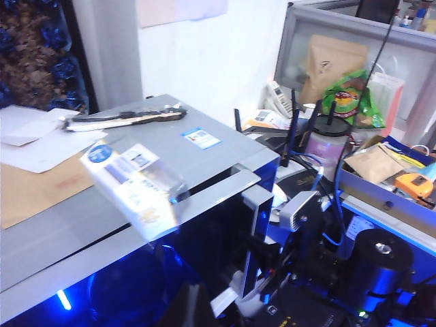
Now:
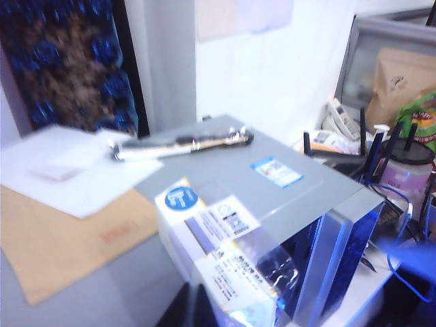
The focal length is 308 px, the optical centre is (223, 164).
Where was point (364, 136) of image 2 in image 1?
[296, 114]
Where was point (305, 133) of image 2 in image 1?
[236, 109]
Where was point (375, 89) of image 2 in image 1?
[307, 72]
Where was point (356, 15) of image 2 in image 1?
[293, 3]
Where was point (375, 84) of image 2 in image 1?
[307, 68]
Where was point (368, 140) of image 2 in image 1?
[300, 117]
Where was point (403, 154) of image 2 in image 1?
[325, 128]
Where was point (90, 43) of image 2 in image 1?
[39, 29]
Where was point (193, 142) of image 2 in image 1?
[133, 116]
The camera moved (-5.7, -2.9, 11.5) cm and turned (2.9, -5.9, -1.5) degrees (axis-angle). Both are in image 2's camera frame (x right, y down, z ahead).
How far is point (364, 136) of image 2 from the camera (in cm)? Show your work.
Match in image 1: (296, 114)
Lens distortion: small
Without the rotation = (296, 114) rotated by (-2.9, 5.9, 1.5) degrees = (331, 131)
Disparity in x = 331 − 364 = -33 px
Pixels from centre = 331 − 223 = 108 px
Depth = (focal length × move right − pixels from centre × move ahead) / disparity = (308 × (-5.7) − 108 × 11.5) / (-33) = (-1755.6 − 1242) / (-33) = -2997.6 / (-33) = 90.8 cm
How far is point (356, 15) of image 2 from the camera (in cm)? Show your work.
Match in image 1: (293, 3)
Lens distortion: small
Without the rotation = (293, 3) rotated by (-2.9, 5.9, 1.5) degrees = (329, 20)
Disparity in x = 329 − 356 = -27 px
Pixels from centre = 329 − 223 = 106 px
Depth = (focal length × move right − pixels from centre × move ahead) / disparity = (308 × (-5.7) − 106 × 11.5) / (-27) = (-1755.6 − 1219) / (-27) = -2974.6 / (-27) = 110.2 cm
